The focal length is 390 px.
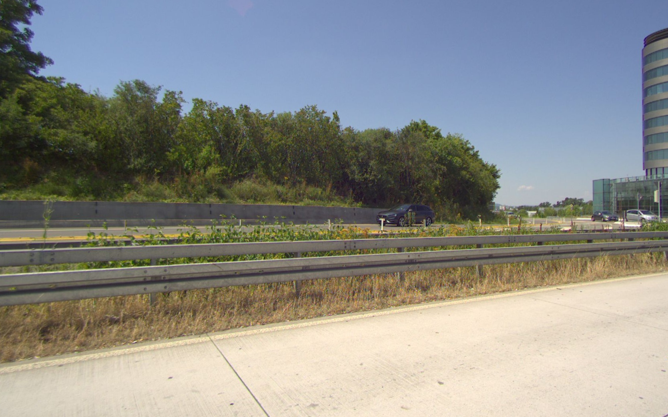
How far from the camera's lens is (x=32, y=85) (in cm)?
1945

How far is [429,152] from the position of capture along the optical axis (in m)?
38.8

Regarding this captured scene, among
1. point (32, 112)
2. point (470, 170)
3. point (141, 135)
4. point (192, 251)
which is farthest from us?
point (470, 170)

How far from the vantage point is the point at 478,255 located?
7533mm

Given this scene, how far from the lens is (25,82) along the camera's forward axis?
18.2m

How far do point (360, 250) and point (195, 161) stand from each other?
16925 mm

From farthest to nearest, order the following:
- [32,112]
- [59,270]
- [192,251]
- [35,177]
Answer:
[32,112] → [35,177] → [59,270] → [192,251]

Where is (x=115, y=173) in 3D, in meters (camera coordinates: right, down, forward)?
(-11.09, -1.73, 20.09)

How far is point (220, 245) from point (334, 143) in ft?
76.4

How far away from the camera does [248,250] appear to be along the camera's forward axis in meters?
5.57

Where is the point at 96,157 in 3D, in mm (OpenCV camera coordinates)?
(-12522, -2582, 20840)

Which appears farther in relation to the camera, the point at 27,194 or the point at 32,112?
the point at 32,112

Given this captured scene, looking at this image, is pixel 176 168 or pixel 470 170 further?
pixel 470 170

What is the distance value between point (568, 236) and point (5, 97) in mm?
23097

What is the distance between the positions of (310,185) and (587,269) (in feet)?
60.7

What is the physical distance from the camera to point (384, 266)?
628 cm

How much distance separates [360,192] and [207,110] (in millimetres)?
12533

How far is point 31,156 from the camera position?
18.5m

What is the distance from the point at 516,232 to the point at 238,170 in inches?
735

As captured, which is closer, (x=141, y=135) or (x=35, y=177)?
(x=35, y=177)

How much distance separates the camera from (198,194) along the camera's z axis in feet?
68.8

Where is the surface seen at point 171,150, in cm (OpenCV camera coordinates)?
(-884, -305, 2143)

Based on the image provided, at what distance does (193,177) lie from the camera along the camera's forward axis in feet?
68.6
